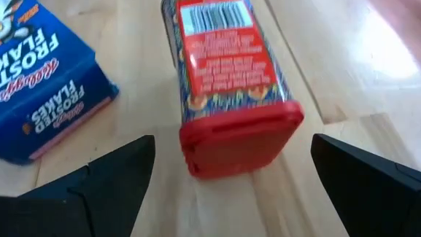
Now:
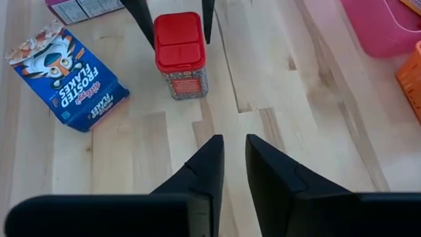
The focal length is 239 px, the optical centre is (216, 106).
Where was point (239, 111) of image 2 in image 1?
[325, 120]
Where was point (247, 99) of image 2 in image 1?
[335, 101]
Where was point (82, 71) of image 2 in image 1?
[28, 41]
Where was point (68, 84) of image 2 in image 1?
out of view
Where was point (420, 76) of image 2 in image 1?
out of view
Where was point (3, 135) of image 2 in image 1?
out of view
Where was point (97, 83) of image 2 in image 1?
[53, 61]
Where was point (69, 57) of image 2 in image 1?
[7, 18]
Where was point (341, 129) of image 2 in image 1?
out of view
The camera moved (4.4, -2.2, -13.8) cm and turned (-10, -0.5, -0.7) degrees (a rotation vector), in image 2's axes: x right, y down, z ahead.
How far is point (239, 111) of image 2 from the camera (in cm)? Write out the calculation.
In image 1: (325, 120)
Lens distortion: small
Corrected for the turn = (325, 120) rotated by (10, 0.5, 0.7) degrees = (328, 79)
Parallax in x = 328 - 239 = 89 px
Pixels from centre = 328 - 216 = 112 px
Depth = (focal length * move right - pixels from centre * move ahead) / parallax = (239 * 4.4 - 112 * (-13.8)) / 89 = (1051.6 - (-1545.6)) / 89 = 2597.2 / 89 = 29.2 cm
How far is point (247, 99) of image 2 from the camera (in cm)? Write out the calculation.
In image 1: (335, 101)
Lens distortion: small
Corrected for the turn = (335, 101) rotated by (10, 0.5, 0.7) degrees = (340, 60)
Parallax in x = 340 - 247 = 93 px
Pixels from centre = 340 - 216 = 124 px
Depth = (focal length * move right - pixels from centre * move ahead) / parallax = (239 * 4.4 - 124 * (-13.8)) / 93 = (1051.6 - (-1711.2)) / 93 = 2762.8 / 93 = 29.7 cm
